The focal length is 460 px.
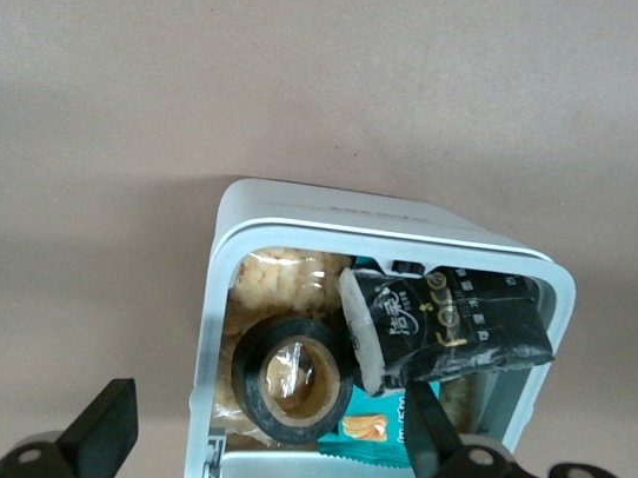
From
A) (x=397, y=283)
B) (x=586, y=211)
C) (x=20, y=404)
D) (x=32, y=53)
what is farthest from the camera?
(x=586, y=211)

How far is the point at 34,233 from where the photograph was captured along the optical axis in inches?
9.97

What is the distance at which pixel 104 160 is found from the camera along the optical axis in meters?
0.250

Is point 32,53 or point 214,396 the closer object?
point 214,396

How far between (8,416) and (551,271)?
12.73 inches

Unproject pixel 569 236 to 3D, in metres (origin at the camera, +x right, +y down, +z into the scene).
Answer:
(0.175, -0.002, 0.325)

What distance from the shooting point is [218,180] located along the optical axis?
0.871ft

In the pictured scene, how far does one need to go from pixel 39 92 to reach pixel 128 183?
6.4cm

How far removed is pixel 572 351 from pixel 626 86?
19.3 cm

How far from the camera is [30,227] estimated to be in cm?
25.2

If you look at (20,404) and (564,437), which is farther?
(564,437)

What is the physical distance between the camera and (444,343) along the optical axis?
163mm

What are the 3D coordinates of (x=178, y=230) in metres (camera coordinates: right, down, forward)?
(-0.084, -0.005, 0.269)

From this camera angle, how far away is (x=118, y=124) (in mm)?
245

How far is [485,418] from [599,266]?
0.630 feet

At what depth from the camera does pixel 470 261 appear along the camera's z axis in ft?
0.547

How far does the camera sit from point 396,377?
6.17 inches

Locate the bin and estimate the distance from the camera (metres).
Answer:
[385,227], 0.170 metres
